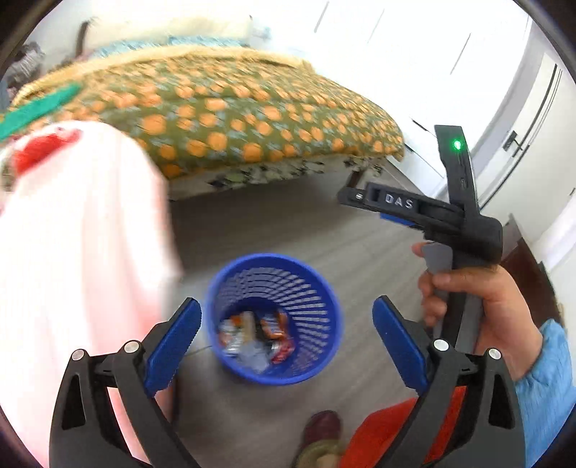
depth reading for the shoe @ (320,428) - 404 mm
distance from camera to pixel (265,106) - 506 mm
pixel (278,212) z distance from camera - 917 mm
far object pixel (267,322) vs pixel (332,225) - Pixel (332,225)
